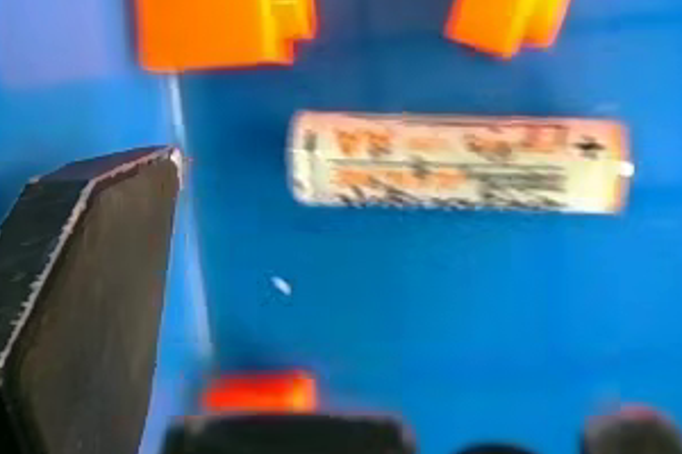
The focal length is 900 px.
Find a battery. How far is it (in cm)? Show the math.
Pixel: (348, 160)
Edge pixels: (287, 157), (632, 168)
Size in pixels = sqrt((632 - 287)^2 + (168 - 157)^2) = 345 px
Physical size: about 4.8 cm
Depth = focal length * physical size / size in pixels = 900 * 4.8 / 345 = 12.5 cm
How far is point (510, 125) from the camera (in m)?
0.125
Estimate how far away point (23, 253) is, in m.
0.072
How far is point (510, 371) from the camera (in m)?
0.137
